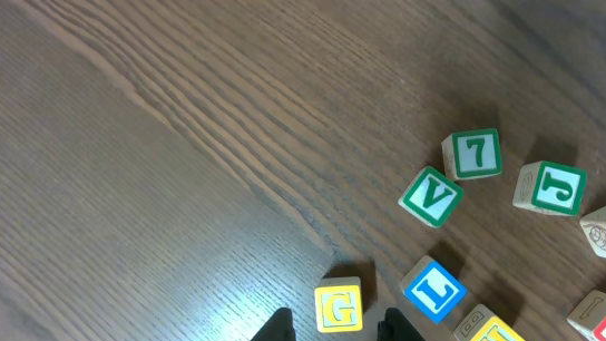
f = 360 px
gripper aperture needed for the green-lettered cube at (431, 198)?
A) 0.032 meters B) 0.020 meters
A)
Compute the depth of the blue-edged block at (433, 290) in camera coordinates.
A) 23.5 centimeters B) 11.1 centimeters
A)
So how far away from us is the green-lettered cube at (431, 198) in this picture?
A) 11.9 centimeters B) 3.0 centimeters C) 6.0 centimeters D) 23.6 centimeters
D)
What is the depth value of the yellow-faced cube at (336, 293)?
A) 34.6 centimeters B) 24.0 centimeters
B)
